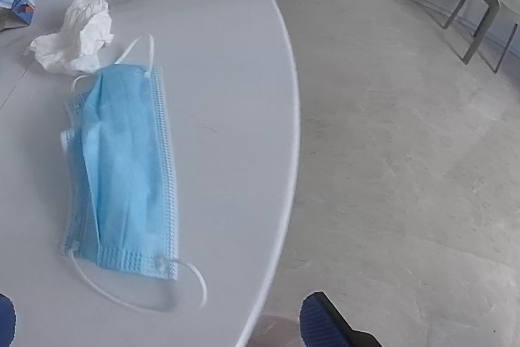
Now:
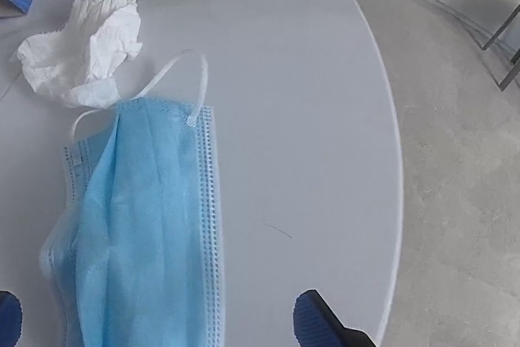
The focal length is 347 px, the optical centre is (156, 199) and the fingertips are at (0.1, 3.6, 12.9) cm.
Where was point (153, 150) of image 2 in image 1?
[123, 84]
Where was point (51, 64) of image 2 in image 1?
[54, 53]
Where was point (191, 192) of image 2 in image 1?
[149, 111]
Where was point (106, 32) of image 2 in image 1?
[90, 28]
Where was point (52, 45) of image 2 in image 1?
[53, 41]
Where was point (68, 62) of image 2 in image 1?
[65, 50]
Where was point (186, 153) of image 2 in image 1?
[144, 91]
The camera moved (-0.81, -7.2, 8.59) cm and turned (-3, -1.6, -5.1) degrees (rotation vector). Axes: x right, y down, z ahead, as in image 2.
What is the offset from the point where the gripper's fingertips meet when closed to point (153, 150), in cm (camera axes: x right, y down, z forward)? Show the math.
Same point in image 1: (123, 84)
Lens distortion: too large to triangulate
Estimated depth ≈ 14.2 cm
Right of the camera = (x - centre x) · depth / focal length = (153 - 156) · 14.2 / 347 = -0.1 cm
Down from the camera = (y - centre y) · depth / focal length = (150 - 199) · 14.2 / 347 = -2.0 cm
From the fingertips = (right, down, depth) - fingertips = (-0.1, -2.0, 14.2) - (0.1, 3.6, 12.9) = (-0.2, -5.6, 1.3) cm
Between the fingers? no
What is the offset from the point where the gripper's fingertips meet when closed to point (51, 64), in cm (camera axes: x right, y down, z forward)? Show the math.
Same point in image 1: (54, 53)
Lens distortion: too large to triangulate
Estimated depth ≈ 18.7 cm
Right of the camera ≈ -6.2 cm
Down from the camera ≈ -8.0 cm
From the fingertips = (right, down, depth) - fingertips = (-6.2, -8.0, 18.7) - (0.1, 3.6, 12.9) = (-6.3, -11.6, 5.8) cm
Between the fingers? no
